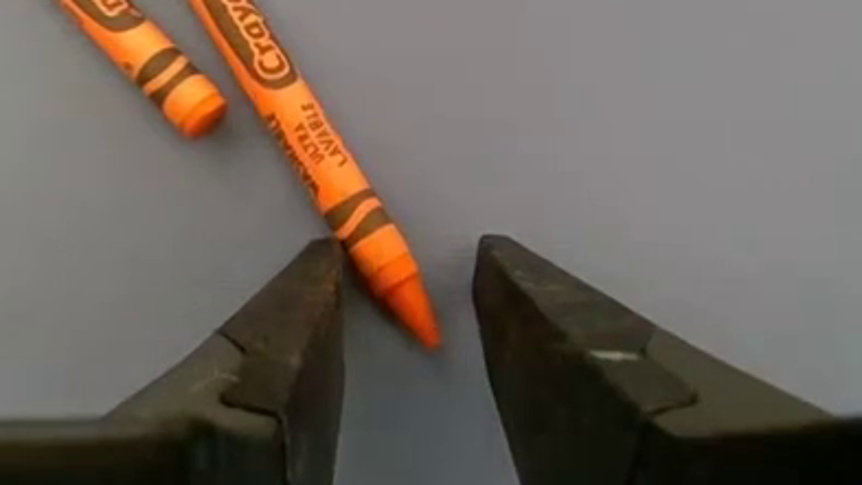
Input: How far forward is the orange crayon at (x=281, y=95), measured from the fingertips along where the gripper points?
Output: 1.0 cm
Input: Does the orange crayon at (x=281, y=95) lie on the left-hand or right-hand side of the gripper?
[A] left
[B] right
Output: A
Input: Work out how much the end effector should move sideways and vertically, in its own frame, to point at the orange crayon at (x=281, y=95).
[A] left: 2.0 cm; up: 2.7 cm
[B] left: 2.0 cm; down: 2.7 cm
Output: A
